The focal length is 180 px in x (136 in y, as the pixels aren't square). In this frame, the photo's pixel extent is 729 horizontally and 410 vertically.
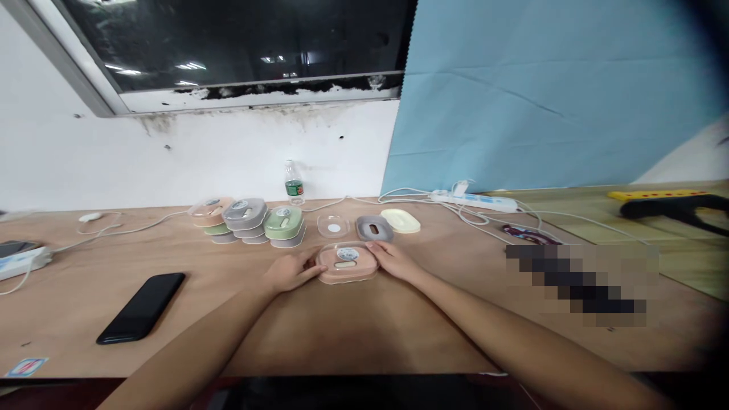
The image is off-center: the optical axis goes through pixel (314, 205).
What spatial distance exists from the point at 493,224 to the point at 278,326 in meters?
0.646

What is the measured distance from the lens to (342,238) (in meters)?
0.517

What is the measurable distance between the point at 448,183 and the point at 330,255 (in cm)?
64.4

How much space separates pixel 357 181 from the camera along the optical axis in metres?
0.702

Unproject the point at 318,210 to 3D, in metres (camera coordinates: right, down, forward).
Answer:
(0.015, 0.022, 0.643)

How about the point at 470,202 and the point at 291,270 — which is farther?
the point at 470,202

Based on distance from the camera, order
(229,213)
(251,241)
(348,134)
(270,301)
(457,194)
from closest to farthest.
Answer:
(270,301)
(229,213)
(251,241)
(348,134)
(457,194)

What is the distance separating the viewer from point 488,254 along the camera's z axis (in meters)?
0.427

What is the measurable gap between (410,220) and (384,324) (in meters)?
0.368

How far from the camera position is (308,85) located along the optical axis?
534 millimetres

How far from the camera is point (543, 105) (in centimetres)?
49.8

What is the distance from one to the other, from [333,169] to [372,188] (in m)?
0.191

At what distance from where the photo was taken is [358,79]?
1.716ft

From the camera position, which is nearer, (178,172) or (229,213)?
(229,213)

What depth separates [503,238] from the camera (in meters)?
0.468

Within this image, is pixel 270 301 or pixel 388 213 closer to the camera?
pixel 270 301

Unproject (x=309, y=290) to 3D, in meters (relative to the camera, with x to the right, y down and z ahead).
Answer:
(-0.011, 0.226, 0.363)

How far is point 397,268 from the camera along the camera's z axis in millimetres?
335

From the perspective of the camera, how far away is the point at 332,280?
0.375m

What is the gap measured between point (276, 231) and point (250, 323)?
0.247 metres

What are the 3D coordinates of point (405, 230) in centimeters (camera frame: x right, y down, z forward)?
(25.9, 9.4, 51.3)

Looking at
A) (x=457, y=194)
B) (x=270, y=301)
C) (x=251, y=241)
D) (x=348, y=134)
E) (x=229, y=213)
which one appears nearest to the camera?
(x=270, y=301)

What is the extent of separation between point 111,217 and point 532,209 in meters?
1.597
